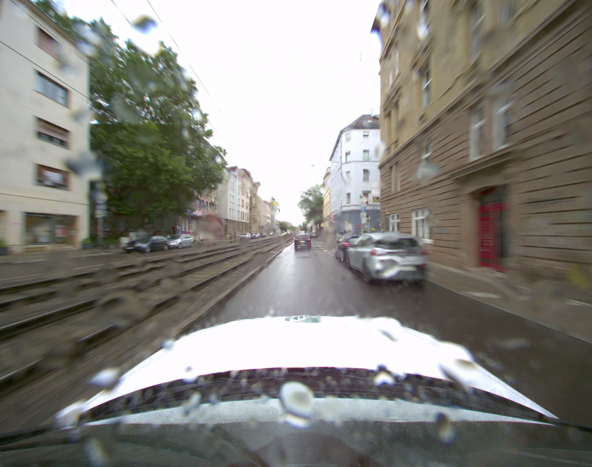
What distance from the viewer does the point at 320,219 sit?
218ft

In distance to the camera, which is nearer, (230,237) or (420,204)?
(420,204)

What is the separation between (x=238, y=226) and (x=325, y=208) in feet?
77.7

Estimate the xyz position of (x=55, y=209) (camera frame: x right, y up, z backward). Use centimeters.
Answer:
(-1836, 165, -1660)

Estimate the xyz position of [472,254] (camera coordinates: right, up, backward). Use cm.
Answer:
(637, -81, -817)

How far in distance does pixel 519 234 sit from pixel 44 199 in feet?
86.9

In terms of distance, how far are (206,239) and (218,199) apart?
10.2 m

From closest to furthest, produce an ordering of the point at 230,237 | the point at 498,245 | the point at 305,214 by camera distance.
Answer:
the point at 498,245
the point at 230,237
the point at 305,214

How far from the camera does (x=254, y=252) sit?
1772 cm

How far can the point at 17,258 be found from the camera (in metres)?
12.8

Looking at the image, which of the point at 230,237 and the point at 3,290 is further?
the point at 230,237

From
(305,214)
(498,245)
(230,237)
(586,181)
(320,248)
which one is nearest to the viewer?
(586,181)

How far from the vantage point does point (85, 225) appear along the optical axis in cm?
1896

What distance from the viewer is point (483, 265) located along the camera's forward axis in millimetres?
7912

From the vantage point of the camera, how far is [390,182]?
51.8ft

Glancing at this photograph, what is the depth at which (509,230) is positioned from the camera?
21.2 feet

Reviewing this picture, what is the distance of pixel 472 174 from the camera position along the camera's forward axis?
7.69 m

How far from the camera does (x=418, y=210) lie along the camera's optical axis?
473 inches

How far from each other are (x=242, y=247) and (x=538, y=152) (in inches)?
923

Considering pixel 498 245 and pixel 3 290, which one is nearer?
pixel 3 290

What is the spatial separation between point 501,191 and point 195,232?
1509 inches

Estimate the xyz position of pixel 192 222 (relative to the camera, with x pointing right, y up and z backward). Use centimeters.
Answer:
(-1845, 157, -3783)

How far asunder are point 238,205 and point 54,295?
52.0 m
